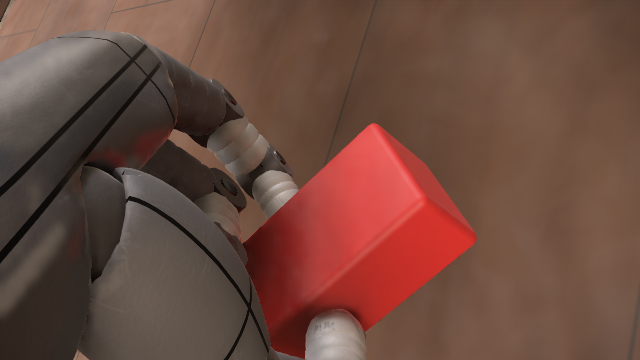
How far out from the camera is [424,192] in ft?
0.400

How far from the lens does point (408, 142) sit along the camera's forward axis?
25.3 centimetres

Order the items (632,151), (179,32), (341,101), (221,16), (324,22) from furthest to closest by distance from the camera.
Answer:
(179,32) > (221,16) > (324,22) > (341,101) > (632,151)

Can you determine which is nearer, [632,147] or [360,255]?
[360,255]

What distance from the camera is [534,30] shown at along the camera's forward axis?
0.776 feet

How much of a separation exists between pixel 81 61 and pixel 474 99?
18.2 cm

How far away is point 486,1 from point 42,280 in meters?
0.238

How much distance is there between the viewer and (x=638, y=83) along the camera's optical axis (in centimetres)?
20.3

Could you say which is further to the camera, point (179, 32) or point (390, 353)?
point (179, 32)

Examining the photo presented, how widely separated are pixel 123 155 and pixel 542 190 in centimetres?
16.4

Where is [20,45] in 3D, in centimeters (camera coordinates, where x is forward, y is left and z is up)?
(58.9, 30.3, 13.6)

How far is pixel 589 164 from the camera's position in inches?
7.99

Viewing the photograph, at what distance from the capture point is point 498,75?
0.783 feet

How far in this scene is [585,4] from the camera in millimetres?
227

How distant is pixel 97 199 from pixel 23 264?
17 mm

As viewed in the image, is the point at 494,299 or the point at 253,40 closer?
the point at 494,299

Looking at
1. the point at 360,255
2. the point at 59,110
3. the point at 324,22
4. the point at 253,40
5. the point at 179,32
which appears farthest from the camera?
the point at 179,32

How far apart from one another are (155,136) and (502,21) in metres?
0.192

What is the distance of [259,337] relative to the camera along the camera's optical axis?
9.0 cm

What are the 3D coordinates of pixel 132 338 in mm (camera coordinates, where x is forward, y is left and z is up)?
(76, 25, -21)

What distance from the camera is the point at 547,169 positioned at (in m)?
0.211

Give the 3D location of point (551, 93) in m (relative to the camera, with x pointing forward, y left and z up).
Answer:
(0.222, -0.088, 0.033)
